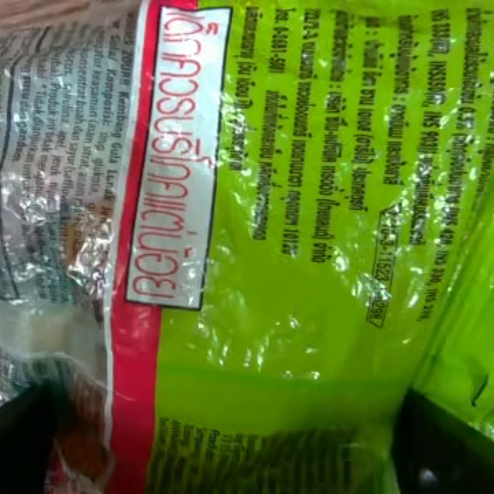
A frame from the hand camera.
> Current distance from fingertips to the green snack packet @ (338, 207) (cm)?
5.2
